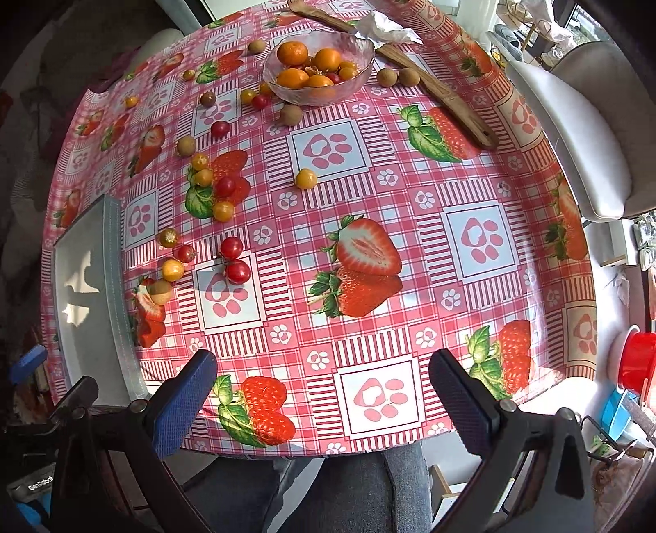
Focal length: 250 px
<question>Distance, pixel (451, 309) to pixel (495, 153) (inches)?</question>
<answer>7.2 inches.</answer>
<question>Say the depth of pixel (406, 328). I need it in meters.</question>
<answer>0.210 meters.</answer>
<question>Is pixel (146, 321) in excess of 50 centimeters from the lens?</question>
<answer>No.</answer>
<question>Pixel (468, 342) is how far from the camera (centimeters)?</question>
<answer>19.9 centimeters.</answer>
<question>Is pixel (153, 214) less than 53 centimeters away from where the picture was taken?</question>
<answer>Yes.</answer>
